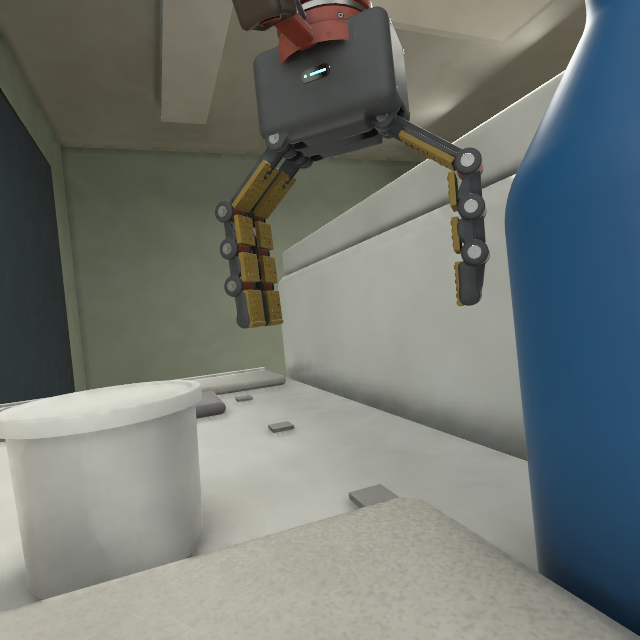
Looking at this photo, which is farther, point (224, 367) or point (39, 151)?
point (224, 367)

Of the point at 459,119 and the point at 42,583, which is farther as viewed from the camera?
the point at 459,119

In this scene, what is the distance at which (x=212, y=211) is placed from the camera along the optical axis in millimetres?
4193

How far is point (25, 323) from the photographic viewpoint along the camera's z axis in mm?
2077

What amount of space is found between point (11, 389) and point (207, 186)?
9.494 ft

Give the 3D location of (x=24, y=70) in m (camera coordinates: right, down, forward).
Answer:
(-1.859, -1.570, 2.656)

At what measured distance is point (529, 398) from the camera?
5.63 inches

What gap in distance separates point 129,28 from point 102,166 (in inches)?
68.58

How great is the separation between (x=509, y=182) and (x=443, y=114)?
13.325ft

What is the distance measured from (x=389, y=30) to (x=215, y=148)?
4280mm

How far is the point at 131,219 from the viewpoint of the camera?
3.926 meters

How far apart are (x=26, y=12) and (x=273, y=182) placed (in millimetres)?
2838

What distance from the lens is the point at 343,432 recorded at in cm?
44.1

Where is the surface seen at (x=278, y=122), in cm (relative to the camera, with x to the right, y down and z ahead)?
(-2.6, -12.5, 26.8)

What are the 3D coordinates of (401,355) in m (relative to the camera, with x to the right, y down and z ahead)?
(0.102, 0.044, 0.526)

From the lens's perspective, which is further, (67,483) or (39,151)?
(39,151)

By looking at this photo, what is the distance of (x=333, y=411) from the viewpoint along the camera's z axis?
0.541 m

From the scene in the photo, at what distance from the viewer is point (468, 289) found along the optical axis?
24.1 cm

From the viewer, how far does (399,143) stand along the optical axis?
14.614 feet

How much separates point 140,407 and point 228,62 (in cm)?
315.7

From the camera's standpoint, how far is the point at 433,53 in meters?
2.919

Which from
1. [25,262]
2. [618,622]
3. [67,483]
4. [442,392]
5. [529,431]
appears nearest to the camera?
[618,622]

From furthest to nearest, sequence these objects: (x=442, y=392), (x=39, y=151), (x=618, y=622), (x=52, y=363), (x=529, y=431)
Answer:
(x=39, y=151)
(x=52, y=363)
(x=442, y=392)
(x=529, y=431)
(x=618, y=622)
